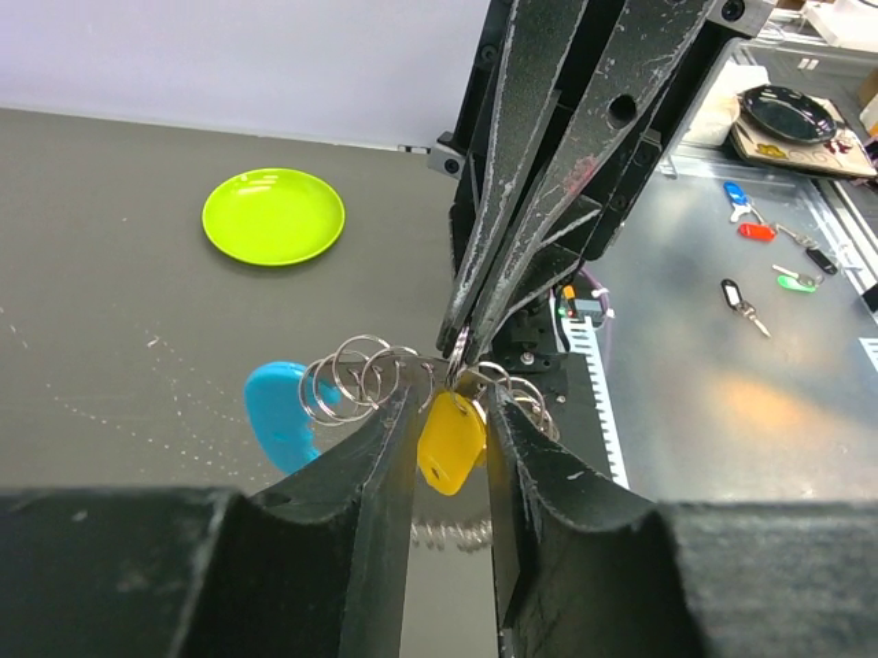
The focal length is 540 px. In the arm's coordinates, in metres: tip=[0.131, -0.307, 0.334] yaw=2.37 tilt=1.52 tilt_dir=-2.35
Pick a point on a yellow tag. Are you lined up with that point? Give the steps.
Yellow tag: pixel (453, 437)
Spot straight below the gripper: (441, 434)
Gap right in the image ≈ 0.004 m
Gap up in the image ≈ 0.001 m
Image right, in the arm's axes = (cos(yaw), sin(yaw)) = (cos(2.37), sin(2.37)) = (-0.717, 0.697)
Image up, in the arm's axes = (-sin(yaw), cos(yaw)) = (-0.697, -0.717)
Move = gap right × image right + gap up × image up = 0.004 × (-0.717, 0.697) + 0.001 × (-0.697, -0.717) = (-0.004, 0.002) m
Target = tip + move = (0.131, -0.307) + (-0.004, 0.002) = (0.127, -0.305) m
Distance to move = √((-0.004)² + 0.002²) = 0.004 m
Lined up (within 0.02 m)? 0.004 < 0.02, so yes
